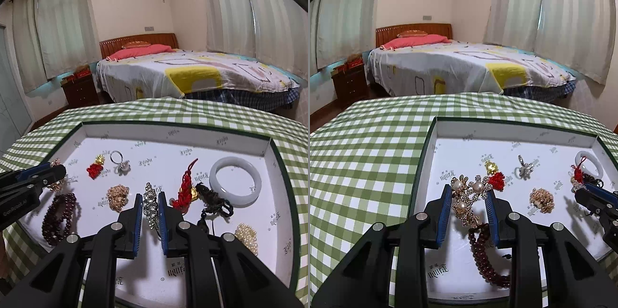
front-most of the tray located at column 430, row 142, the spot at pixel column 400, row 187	The spot at pixel column 400, row 187
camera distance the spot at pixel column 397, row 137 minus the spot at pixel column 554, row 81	-21.4 in
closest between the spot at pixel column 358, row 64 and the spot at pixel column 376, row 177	The spot at pixel column 376, row 177
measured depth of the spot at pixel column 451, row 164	7.3 in
